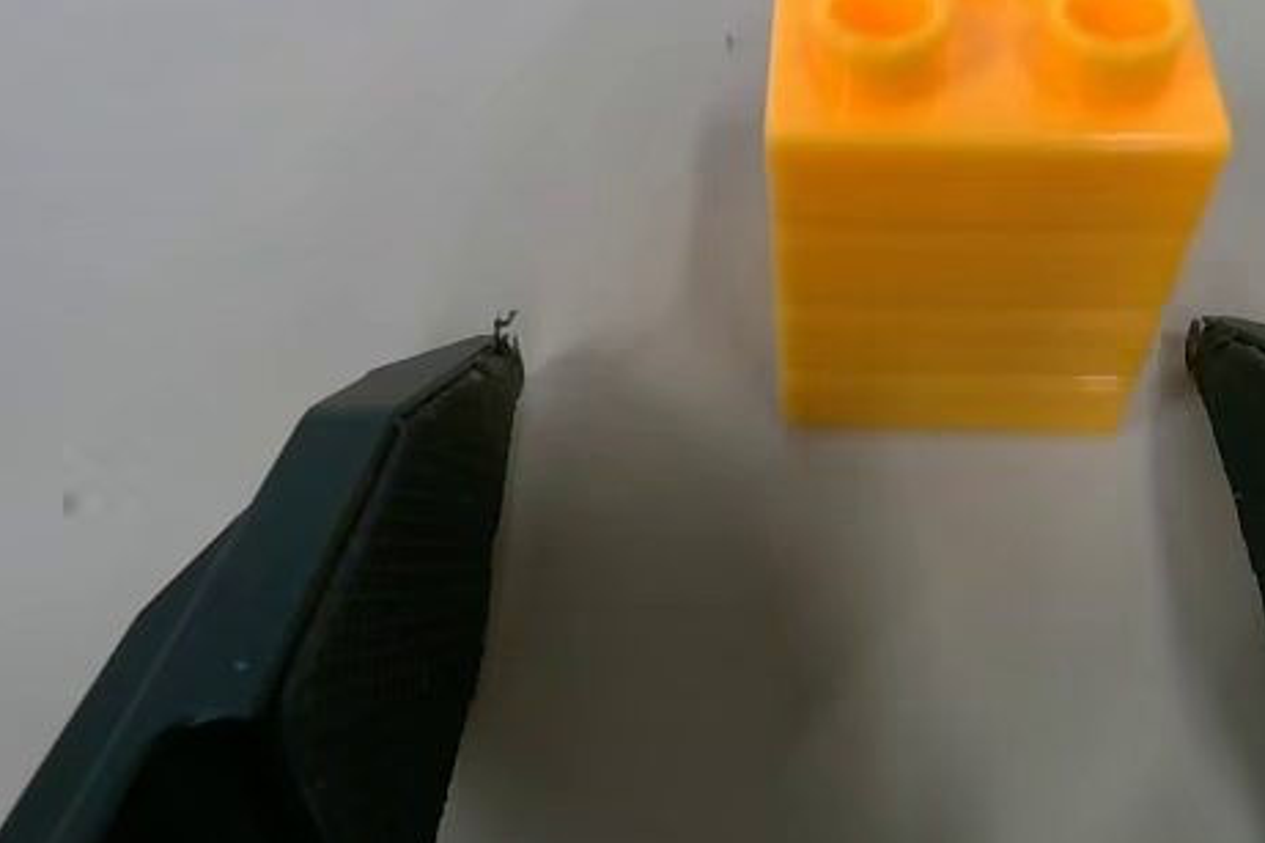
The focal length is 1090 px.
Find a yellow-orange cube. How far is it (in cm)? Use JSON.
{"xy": [1000, 141], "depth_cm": 7.4}
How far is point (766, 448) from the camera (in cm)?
10.0
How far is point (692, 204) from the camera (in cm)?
11.5
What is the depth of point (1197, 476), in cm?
9.7
